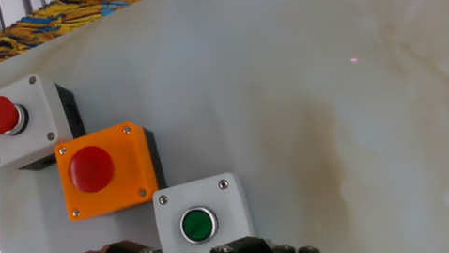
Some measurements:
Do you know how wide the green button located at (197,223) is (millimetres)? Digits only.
24
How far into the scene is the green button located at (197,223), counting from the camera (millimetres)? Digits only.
337
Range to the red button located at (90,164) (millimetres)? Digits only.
364
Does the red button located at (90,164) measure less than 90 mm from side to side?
Yes
